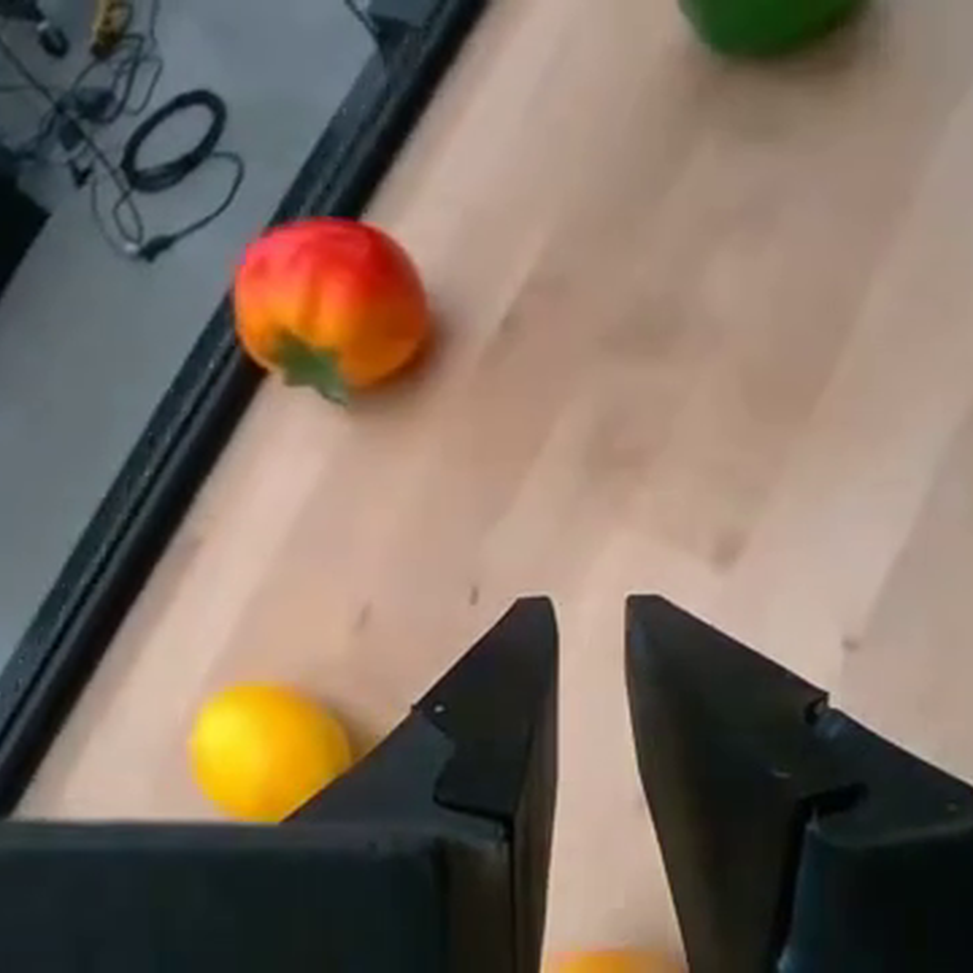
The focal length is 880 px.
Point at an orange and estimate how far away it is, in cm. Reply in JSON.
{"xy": [268, 744], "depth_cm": 31.3}
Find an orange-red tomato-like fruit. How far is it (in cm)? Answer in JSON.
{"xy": [328, 295], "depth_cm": 35.4}
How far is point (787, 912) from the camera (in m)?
0.06
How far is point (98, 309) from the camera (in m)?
1.97
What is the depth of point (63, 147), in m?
2.28
